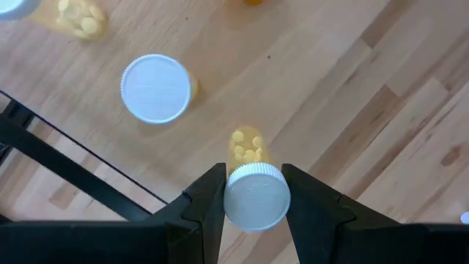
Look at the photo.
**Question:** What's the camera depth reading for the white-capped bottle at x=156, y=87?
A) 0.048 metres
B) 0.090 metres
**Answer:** B)

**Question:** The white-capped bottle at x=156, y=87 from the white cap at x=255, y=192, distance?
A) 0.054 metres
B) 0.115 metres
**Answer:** A)

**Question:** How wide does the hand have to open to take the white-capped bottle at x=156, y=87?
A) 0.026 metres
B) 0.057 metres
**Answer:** A)

